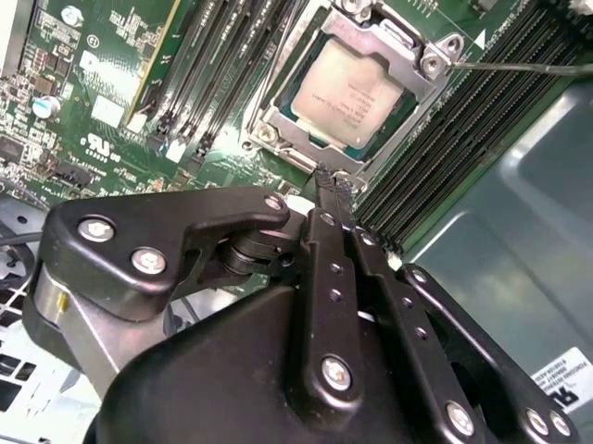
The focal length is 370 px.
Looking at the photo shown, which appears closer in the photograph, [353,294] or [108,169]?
[353,294]

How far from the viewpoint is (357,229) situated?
0.131m

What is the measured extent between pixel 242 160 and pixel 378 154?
7.1cm

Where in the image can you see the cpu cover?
(414,57)

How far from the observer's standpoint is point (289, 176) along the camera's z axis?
201mm

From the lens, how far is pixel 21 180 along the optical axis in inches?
7.75

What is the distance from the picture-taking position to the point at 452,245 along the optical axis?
8.01 inches

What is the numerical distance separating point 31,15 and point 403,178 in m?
0.191

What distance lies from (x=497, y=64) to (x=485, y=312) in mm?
114

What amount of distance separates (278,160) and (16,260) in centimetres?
19.2

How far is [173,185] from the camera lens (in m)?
0.201

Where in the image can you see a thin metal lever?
[519, 67]

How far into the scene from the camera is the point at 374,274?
10.4 cm

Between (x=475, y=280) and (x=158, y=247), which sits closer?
(x=158, y=247)

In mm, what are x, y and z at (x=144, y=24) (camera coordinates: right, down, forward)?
(-66, -86, 160)

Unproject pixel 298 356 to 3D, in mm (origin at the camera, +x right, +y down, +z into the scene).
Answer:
(1, 24, 65)

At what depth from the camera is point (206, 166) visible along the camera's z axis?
196mm

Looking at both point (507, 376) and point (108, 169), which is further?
point (108, 169)

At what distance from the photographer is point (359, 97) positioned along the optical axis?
0.564 feet
